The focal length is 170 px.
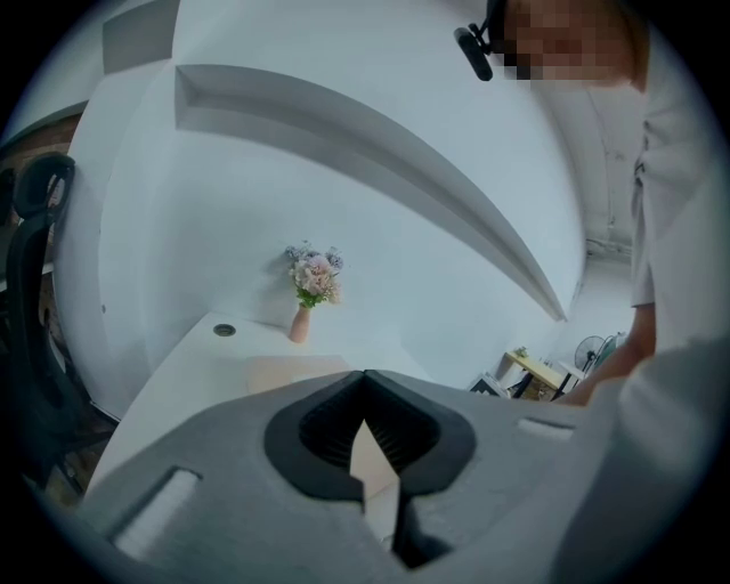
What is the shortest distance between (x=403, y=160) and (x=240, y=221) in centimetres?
60.6

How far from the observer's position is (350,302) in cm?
65.7

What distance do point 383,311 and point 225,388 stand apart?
0.59 meters

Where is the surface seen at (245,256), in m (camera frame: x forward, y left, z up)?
(0.488, 0.383, 0.109)

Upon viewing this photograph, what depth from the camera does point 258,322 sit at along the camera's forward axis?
22.07 inches

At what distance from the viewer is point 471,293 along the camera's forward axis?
34.75 inches

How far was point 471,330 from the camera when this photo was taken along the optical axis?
994 mm

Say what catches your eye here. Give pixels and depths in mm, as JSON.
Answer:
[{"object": "folder", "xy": [291, 371], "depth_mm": 409}]

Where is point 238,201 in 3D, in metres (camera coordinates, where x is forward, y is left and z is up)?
(0.432, 0.390, 0.276)

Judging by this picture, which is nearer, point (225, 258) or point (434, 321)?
point (225, 258)

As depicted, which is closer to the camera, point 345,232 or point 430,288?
point 345,232

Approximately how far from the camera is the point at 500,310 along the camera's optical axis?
1066 mm

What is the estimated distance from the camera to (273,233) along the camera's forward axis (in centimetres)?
49.8

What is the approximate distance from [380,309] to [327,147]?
632 millimetres

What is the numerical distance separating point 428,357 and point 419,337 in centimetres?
19.3

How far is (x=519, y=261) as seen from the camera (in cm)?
99.3

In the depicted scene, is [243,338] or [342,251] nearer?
[243,338]

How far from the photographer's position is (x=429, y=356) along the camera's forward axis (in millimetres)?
918
